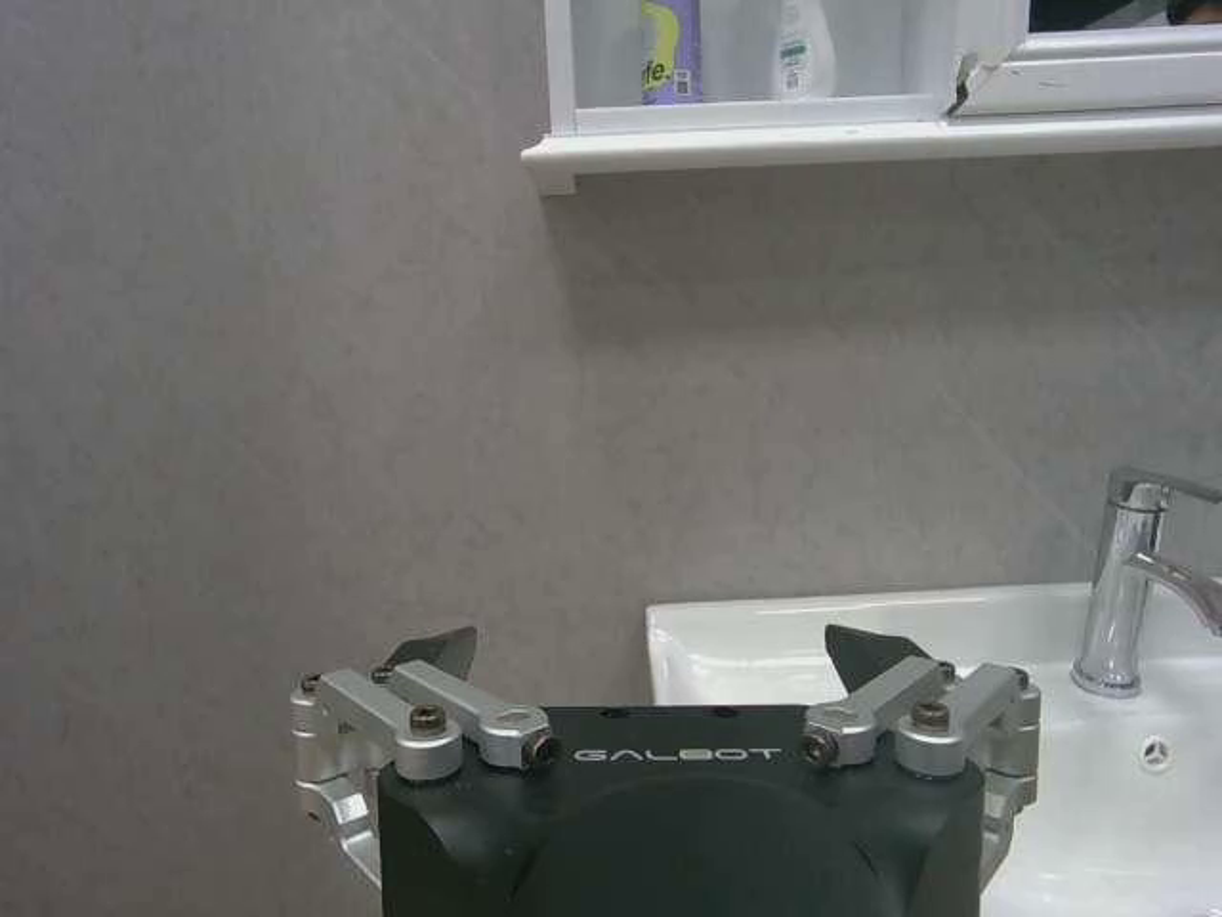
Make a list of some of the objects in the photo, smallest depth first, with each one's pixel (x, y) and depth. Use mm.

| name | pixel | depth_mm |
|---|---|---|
| purple and yellow bottle | [671, 73] | 536 |
| white plastic bottle | [804, 63] | 538 |
| white wall cabinet | [919, 79] | 564 |
| white ceramic sink | [1125, 820] | 592 |
| chrome faucet | [1129, 558] | 602 |

